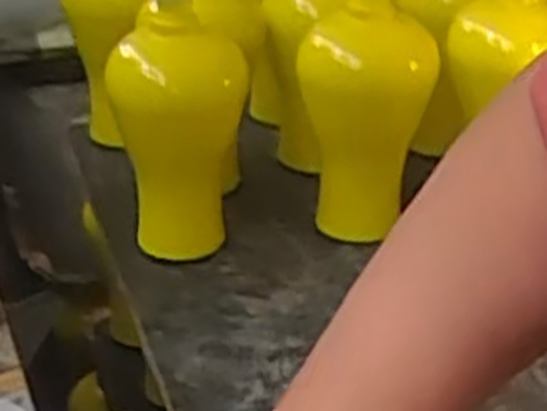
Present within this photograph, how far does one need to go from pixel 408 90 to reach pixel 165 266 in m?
0.235

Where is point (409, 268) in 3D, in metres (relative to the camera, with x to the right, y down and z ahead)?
(0.051, 0.024, 0.425)

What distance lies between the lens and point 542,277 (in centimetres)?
41.5

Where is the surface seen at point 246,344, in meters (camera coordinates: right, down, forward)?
(-0.019, 0.099, 0.804)

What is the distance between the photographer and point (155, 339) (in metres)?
0.808

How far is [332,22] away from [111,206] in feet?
1.079

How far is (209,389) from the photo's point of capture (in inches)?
29.45

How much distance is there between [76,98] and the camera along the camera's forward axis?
197.6 centimetres

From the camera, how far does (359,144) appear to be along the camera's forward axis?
2.916ft

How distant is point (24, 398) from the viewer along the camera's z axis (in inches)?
24.24

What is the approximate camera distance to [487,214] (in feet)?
1.403

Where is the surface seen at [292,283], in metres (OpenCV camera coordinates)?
(0.014, 0.061, 0.883)

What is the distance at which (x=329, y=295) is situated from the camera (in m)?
0.878

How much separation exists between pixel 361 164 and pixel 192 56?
0.539ft

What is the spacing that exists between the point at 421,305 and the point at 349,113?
459 millimetres

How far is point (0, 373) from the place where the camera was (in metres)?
0.642

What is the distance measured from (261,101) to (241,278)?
0.860 feet

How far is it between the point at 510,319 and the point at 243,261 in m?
0.499
